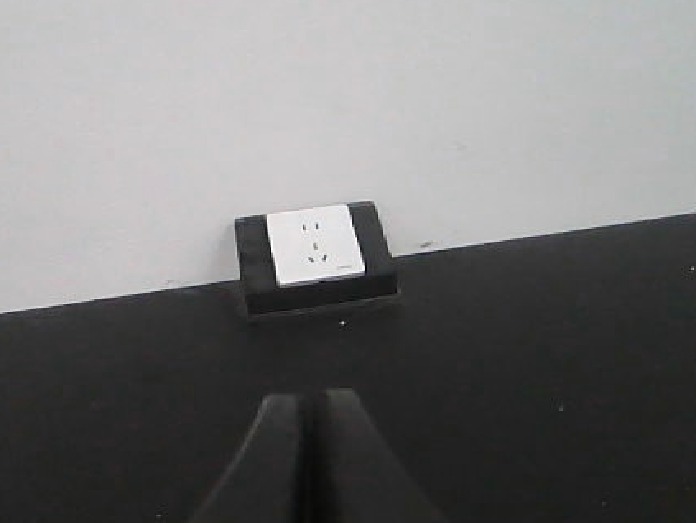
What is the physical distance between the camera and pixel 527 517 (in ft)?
1.647

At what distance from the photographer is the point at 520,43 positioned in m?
0.810

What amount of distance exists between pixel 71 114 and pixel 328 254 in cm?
27.4

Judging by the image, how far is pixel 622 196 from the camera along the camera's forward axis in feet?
2.973

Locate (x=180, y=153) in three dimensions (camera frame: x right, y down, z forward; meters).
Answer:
(-0.163, -0.105, 0.779)

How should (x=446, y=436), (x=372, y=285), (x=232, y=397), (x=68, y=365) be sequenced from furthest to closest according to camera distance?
(x=372, y=285) → (x=68, y=365) → (x=232, y=397) → (x=446, y=436)

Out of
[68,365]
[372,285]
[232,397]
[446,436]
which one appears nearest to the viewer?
[446,436]

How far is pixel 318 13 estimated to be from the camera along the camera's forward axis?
0.753 meters

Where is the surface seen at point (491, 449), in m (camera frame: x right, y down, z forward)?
(0.097, 0.128, 0.562)

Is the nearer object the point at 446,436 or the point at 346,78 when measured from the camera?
the point at 446,436

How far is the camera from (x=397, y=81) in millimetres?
798

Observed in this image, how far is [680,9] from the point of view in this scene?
0.832m

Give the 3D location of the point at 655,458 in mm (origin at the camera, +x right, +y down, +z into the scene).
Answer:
(201, 128, 547)

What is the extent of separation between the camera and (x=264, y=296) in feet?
2.485

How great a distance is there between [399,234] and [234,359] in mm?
258

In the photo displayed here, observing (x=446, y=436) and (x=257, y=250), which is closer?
(x=446, y=436)

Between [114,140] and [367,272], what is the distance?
27.2cm

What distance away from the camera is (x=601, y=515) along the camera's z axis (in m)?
0.500

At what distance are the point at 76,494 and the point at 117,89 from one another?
0.375 metres

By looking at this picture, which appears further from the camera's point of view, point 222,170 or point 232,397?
point 222,170

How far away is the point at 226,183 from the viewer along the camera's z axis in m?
0.802

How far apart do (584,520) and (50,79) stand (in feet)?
1.865

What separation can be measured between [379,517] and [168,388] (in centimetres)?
59.7
